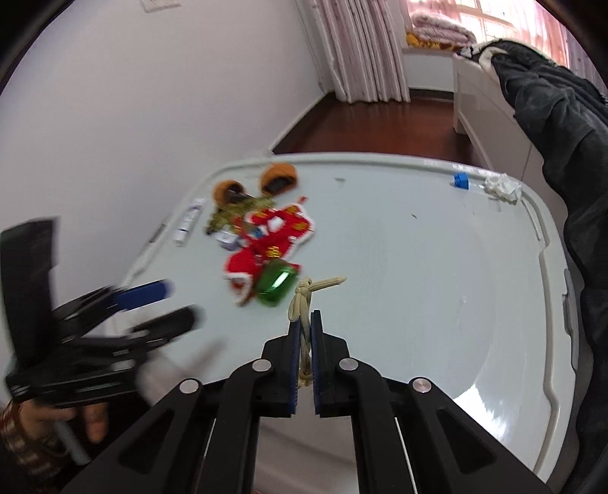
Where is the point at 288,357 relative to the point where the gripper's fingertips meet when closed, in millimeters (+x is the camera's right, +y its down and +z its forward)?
(-8, 0, -43)

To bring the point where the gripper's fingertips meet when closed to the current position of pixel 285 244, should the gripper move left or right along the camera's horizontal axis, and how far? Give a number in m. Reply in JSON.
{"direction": "left", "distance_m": 0.025}

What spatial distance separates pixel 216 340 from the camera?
231mm

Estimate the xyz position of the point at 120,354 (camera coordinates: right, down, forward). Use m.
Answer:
(-0.102, 0.050, 0.091)

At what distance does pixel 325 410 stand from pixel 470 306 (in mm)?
184

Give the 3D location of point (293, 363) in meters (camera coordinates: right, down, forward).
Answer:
(-0.005, 0.038, 0.084)

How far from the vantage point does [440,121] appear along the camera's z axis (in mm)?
1087

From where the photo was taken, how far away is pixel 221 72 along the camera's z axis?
2.151 feet

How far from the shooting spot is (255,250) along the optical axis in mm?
263

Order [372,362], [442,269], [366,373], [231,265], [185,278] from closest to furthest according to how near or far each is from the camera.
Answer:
[366,373] → [372,362] → [442,269] → [231,265] → [185,278]

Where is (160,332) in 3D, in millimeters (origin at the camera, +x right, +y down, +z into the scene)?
(-89, 42, 119)

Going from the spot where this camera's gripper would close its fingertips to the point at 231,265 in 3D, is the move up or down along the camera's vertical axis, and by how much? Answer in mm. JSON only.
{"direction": "up", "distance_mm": 35}

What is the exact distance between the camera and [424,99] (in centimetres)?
134.5

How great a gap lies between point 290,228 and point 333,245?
0.190ft

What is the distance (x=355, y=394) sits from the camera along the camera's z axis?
6.7cm

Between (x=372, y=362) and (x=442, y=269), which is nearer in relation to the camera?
(x=372, y=362)

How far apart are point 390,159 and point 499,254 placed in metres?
0.214

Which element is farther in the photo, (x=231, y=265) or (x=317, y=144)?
(x=317, y=144)

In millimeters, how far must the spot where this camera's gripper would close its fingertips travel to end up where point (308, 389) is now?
86

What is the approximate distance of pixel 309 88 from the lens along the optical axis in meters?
1.313

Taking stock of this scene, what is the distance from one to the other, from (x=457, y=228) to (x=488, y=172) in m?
0.137

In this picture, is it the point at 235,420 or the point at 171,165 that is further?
the point at 171,165

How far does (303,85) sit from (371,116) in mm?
510

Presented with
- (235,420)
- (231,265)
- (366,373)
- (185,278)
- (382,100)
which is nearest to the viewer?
(235,420)

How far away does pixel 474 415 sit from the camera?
4.75 inches

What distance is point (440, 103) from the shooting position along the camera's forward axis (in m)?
1.258

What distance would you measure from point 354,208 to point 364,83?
5.413 ft
